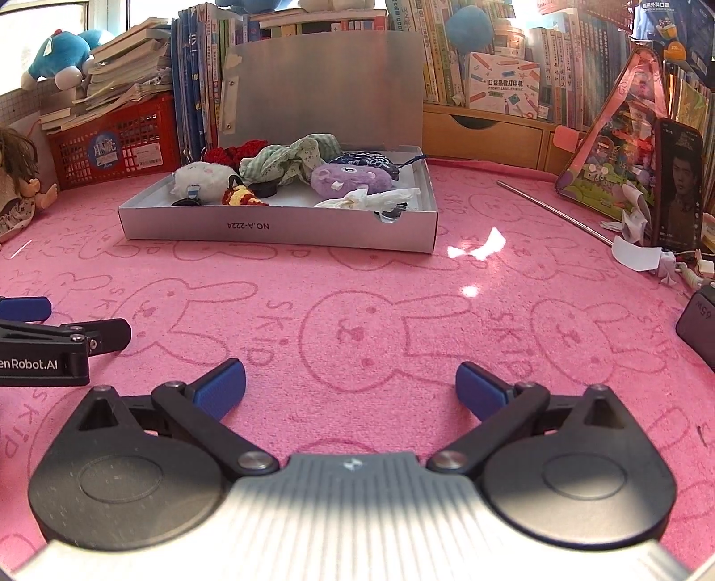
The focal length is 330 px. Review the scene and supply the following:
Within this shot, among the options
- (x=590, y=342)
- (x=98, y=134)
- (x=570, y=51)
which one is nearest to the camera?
(x=590, y=342)

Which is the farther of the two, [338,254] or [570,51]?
[570,51]

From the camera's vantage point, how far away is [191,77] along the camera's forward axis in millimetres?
436

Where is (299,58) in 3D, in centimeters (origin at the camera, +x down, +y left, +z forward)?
(-34.8, 8.3, 42.4)

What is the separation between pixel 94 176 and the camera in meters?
0.519

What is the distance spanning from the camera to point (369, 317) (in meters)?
0.198

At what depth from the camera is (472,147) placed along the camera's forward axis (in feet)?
1.530

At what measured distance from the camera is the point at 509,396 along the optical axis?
0.093 meters

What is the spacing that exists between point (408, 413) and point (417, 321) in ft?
0.214

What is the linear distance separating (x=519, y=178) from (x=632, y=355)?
14.28 inches

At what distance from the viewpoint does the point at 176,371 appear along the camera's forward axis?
0.158 metres

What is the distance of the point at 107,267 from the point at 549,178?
585 millimetres

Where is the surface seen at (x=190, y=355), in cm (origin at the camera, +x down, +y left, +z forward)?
(4.0, 9.1, 16.7)

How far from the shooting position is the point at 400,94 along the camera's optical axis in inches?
16.62

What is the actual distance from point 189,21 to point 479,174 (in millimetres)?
537

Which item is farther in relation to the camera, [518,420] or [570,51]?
[570,51]

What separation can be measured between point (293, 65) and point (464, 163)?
1.000ft

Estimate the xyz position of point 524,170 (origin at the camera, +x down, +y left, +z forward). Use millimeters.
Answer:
(-174, -263, 441)

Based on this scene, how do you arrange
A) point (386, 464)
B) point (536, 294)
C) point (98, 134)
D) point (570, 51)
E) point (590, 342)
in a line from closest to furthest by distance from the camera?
point (386, 464) → point (590, 342) → point (536, 294) → point (570, 51) → point (98, 134)

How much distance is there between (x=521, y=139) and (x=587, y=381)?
432 millimetres

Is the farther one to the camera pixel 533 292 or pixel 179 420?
pixel 533 292

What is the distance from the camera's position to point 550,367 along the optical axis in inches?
6.32

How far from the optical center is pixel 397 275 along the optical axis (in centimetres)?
23.4
